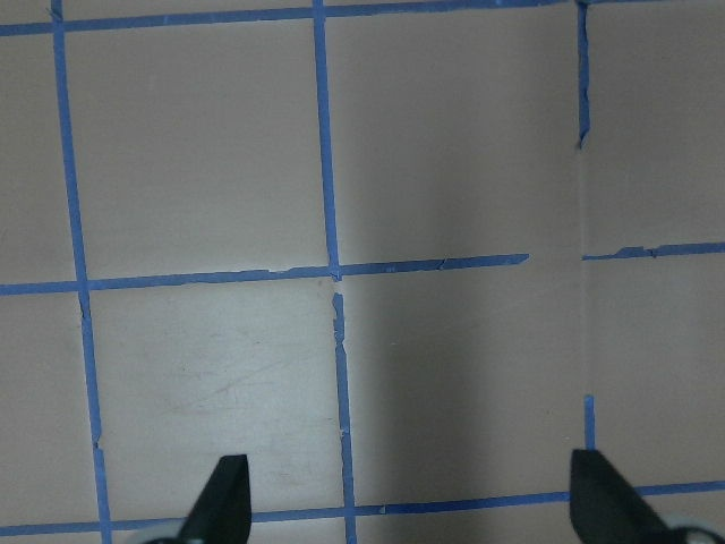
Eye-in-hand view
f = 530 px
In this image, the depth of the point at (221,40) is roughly 0.485 m.
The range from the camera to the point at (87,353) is 0.505 m.
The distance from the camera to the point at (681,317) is 0.513 m.
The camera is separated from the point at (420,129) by 0.495 m.
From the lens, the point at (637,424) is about 0.521 m away.
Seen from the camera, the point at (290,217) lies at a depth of 0.499 m.
